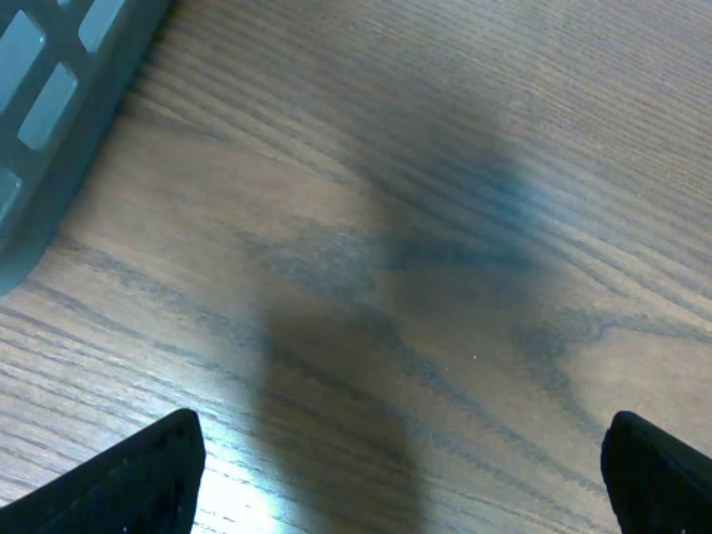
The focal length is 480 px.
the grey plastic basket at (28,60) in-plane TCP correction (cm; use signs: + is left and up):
+10.2, +6.6
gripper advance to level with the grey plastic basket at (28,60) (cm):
7.3
